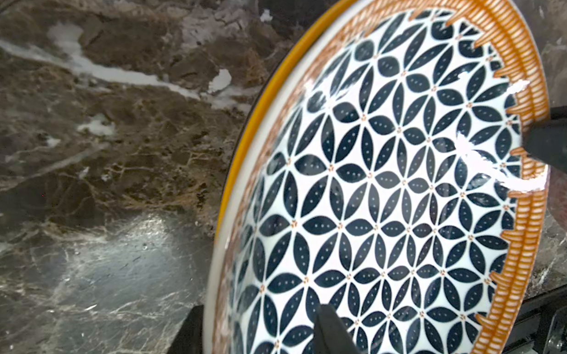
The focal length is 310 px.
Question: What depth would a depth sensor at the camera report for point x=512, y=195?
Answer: 7.6 inches

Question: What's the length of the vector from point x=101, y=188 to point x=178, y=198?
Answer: 1.3 inches

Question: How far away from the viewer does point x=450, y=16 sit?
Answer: 5.2 inches

